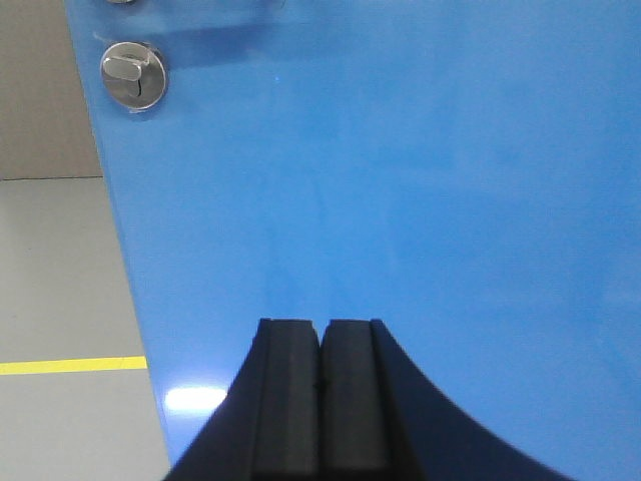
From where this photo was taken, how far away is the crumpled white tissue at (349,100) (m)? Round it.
I don't see a crumpled white tissue.

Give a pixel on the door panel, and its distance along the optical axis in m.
(421,180), 0.44 m

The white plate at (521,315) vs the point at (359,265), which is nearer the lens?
I'd need a view that shows the white plate, and this one doesn't.

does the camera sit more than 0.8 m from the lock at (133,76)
no

